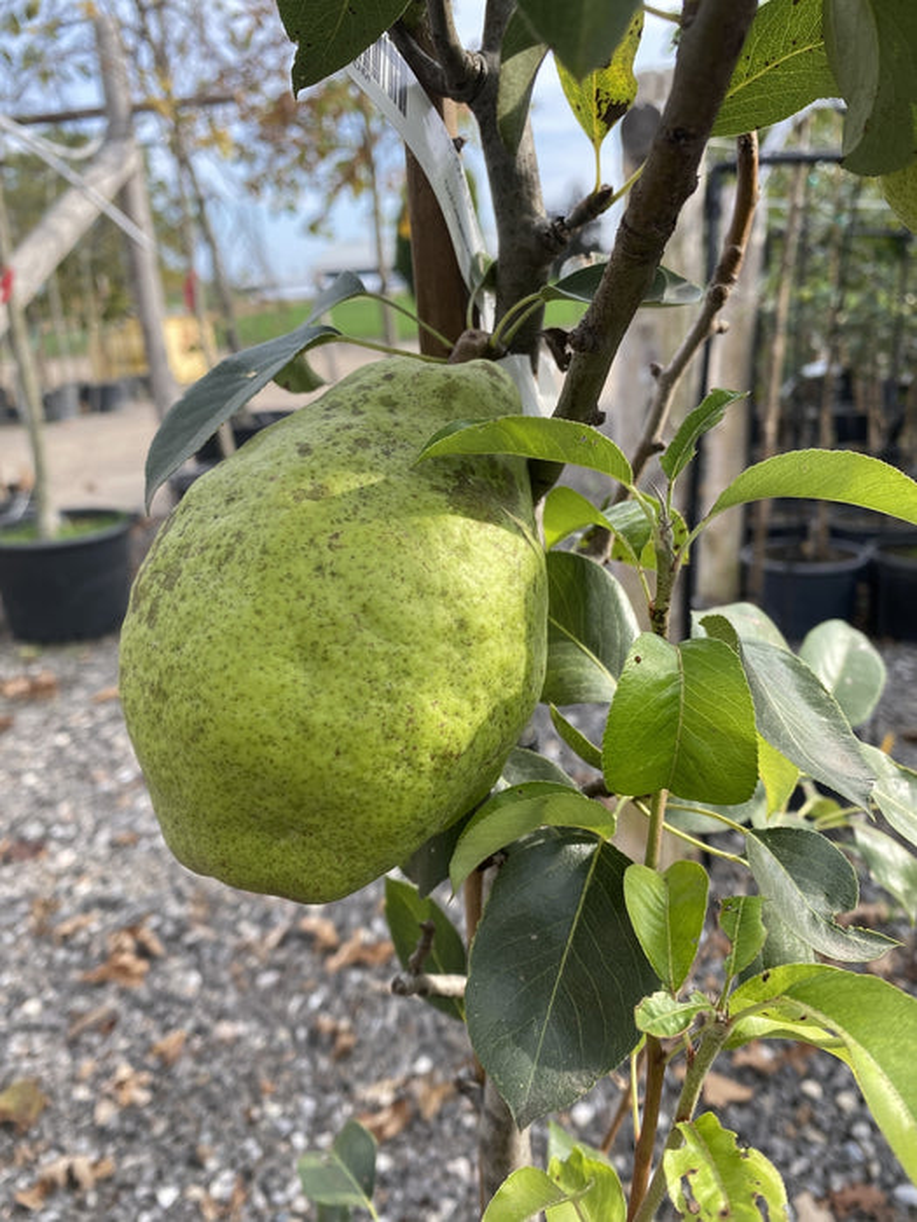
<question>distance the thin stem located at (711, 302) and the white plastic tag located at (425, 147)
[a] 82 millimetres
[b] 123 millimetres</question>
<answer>[a]</answer>
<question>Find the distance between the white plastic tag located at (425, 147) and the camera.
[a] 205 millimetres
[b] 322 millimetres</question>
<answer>[b]</answer>
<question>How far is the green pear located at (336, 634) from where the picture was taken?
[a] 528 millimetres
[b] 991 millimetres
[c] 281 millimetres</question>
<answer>[c]</answer>
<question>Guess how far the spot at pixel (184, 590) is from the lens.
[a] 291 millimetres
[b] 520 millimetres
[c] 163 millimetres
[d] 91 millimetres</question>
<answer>[a]</answer>
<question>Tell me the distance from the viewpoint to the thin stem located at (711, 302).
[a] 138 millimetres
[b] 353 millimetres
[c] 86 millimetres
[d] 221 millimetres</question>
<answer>[b]</answer>
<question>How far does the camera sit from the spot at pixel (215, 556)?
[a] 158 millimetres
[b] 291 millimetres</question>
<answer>[b]</answer>
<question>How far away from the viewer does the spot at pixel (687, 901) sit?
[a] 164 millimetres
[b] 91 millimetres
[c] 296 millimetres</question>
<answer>[c]</answer>
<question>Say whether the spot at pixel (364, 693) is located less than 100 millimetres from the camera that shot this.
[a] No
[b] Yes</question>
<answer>[a]</answer>
